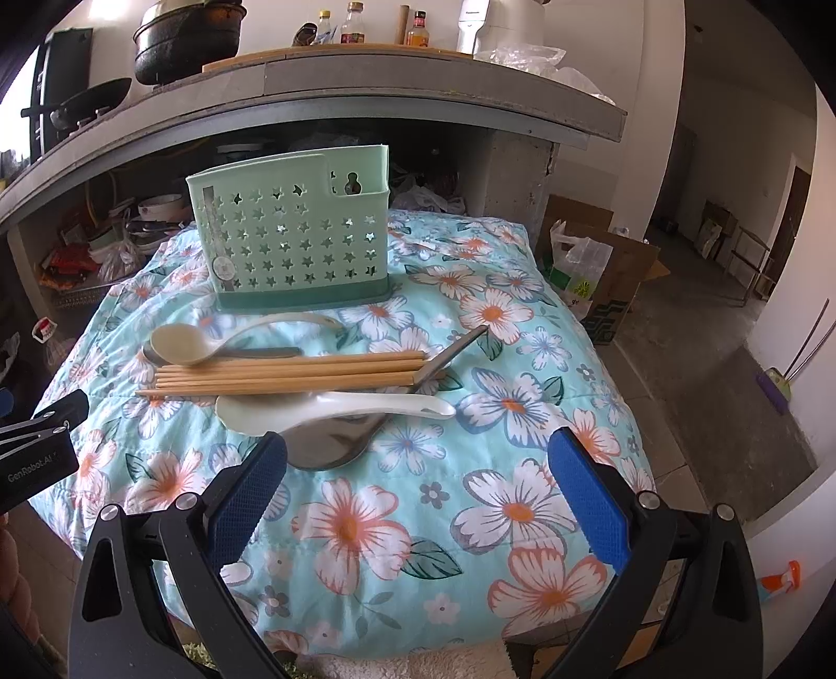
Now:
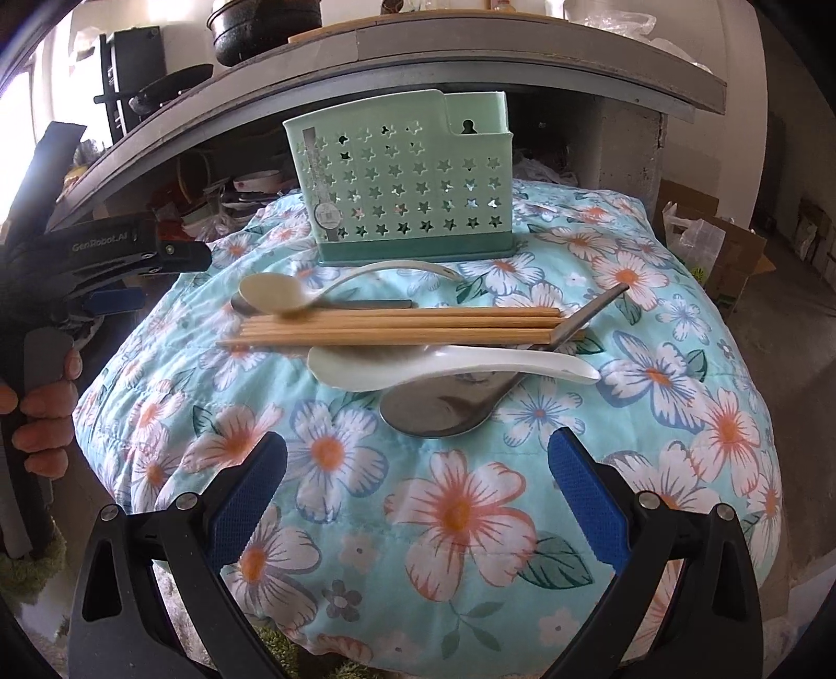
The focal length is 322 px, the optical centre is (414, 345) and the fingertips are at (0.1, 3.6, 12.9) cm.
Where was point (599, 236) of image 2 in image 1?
[470, 274]
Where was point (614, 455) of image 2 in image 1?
[472, 473]
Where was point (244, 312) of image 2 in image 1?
[156, 362]
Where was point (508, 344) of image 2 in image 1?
[378, 387]
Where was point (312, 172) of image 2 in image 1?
[210, 227]
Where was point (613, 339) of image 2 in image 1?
[471, 375]
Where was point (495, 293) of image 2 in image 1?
[368, 339]
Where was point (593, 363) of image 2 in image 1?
[450, 400]
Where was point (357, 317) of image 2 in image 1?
[253, 366]
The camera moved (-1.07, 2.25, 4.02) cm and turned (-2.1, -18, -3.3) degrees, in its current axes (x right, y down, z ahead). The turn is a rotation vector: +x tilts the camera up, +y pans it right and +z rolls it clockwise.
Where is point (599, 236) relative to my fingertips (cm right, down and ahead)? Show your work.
Match in image 1: (470, 274)
Lens distortion: too large to triangulate
Estimated depth ≈ 25.6 cm
Right of the camera ≈ 17.5 cm
Down from the camera ≈ -10.3 cm
From the fingertips = (right, down, depth) - fingertips = (17.5, -10.3, 25.6) - (0.1, 3.6, 12.9) = (17.4, -13.9, 12.7) cm
Would closing now pinch that exact spot? no
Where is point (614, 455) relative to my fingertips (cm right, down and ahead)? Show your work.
Match in image 1: (472, 473)
Lens distortion: too large to triangulate
Estimated depth ≈ 12.8 cm
Right of the camera ≈ 9.7 cm
Down from the camera ≈ 5.3 cm
From the fingertips = (right, down, depth) - fingertips = (9.7, 5.3, 12.8) - (0.1, 3.6, 12.9) = (9.6, 1.7, -0.1) cm
Would closing now pinch that exact spot? no
